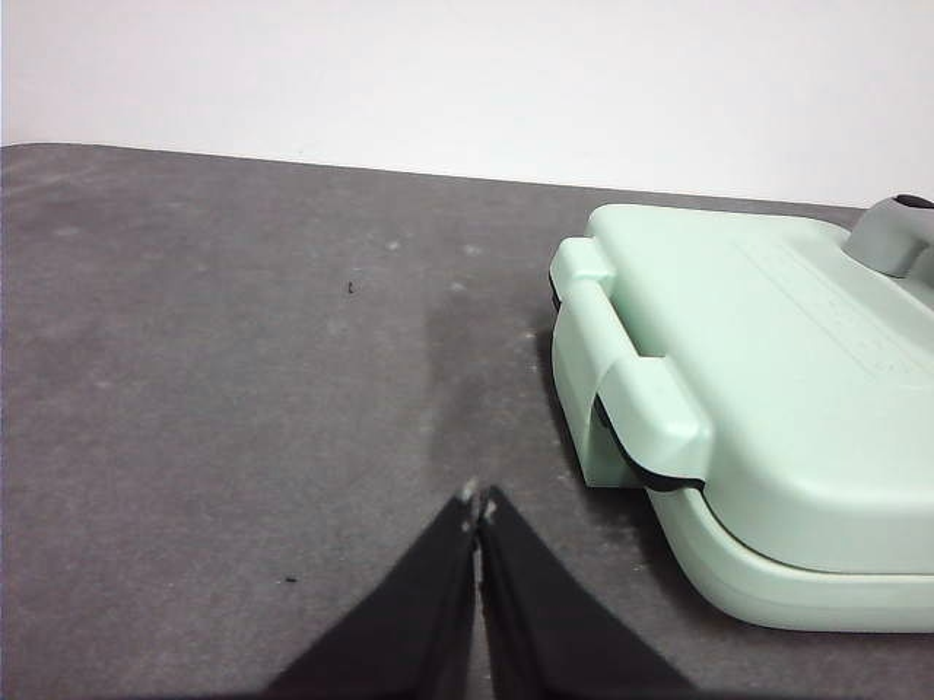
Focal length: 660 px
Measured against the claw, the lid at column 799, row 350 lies right.
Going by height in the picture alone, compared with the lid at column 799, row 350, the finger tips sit lower.
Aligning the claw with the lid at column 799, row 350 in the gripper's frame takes 5.0 inches right and 0.8 inches down.
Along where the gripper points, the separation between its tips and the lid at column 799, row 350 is 5.6 inches.
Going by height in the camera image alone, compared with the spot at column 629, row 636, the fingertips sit higher.
